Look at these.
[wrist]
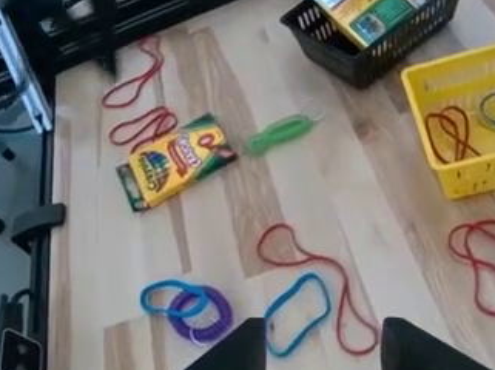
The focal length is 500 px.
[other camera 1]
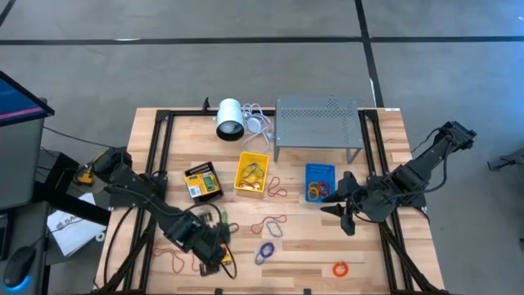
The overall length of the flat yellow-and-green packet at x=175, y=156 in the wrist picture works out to 114 mm.
